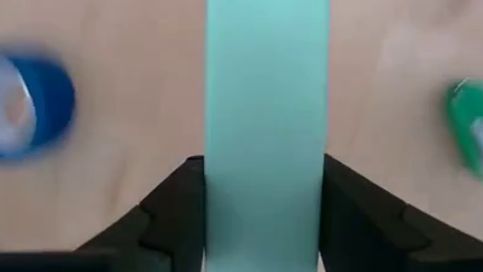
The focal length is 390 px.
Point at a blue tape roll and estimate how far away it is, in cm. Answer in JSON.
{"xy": [21, 71], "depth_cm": 19.9}
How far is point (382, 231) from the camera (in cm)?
6.5
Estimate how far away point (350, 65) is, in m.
0.176
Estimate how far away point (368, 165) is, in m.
0.176
